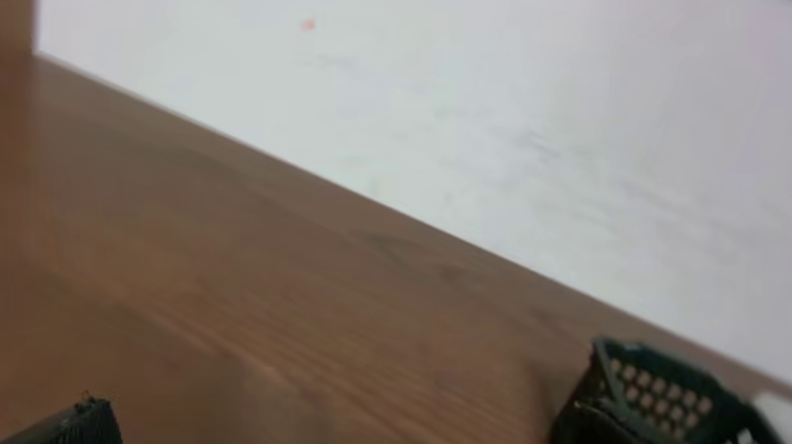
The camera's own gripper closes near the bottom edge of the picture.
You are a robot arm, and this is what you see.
| the black basket @ (702, 432) distance along gripper axis | 0.19 m. |
